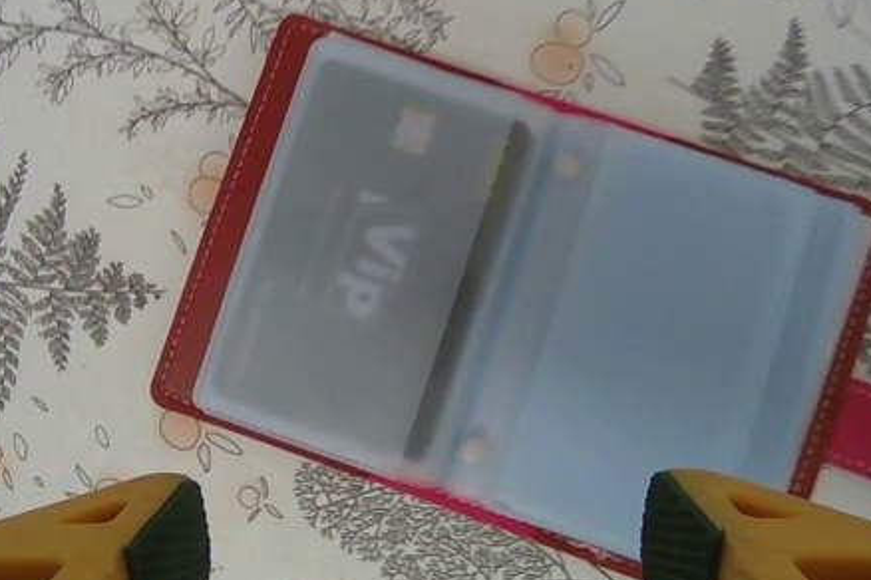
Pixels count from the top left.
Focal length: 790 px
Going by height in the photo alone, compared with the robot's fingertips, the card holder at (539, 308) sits higher.
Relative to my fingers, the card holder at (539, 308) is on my right.
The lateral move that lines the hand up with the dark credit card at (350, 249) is 18 millimetres to the left.
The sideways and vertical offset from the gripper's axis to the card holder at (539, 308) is 28 millimetres to the right and 29 millimetres down.
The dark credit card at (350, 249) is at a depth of 191 millimetres.
